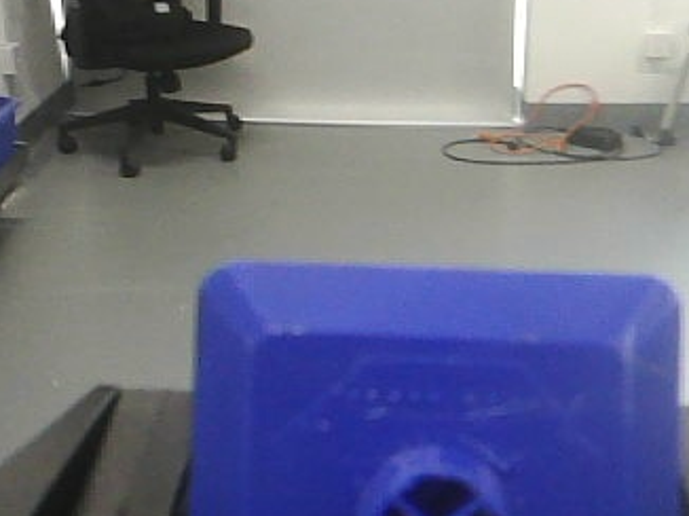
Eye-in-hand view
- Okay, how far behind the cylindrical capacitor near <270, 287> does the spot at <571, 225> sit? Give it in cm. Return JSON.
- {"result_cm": null}
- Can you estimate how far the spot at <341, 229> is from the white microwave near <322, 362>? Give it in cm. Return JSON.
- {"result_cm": null}
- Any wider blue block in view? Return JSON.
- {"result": true}
